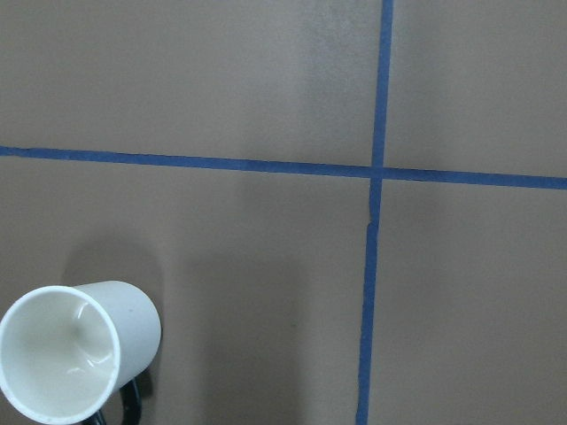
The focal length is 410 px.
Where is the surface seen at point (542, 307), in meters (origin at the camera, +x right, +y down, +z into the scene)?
(0.213, 0.080, 0.338)

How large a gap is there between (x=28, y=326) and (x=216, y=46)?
0.935 feet

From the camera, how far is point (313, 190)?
0.363 meters

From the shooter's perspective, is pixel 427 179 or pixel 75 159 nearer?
pixel 427 179

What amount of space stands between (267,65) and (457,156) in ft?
0.612

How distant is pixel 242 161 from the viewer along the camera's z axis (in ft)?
1.217

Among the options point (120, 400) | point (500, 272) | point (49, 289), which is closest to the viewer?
point (49, 289)

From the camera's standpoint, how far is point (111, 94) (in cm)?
38.8

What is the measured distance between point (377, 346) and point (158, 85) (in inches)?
12.13

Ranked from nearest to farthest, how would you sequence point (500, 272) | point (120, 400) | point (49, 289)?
point (49, 289)
point (500, 272)
point (120, 400)

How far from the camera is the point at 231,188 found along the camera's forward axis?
14.60 inches

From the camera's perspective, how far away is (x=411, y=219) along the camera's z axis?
35.3 cm

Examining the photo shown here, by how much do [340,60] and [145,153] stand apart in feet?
0.648

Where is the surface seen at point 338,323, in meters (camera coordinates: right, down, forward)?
(0.047, 0.097, 0.354)

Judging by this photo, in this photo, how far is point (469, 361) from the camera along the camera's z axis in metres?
0.341

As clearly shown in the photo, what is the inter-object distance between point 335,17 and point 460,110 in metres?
0.139

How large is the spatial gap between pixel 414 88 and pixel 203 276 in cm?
25.1

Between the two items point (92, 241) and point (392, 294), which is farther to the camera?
point (92, 241)

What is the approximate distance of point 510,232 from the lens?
0.344 m

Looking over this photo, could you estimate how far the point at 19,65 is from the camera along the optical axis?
0.400m

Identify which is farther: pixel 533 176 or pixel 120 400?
pixel 120 400

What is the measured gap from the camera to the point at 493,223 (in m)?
0.346

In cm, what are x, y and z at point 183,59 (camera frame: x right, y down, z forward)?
(-9.4, -14.2, 38.3)
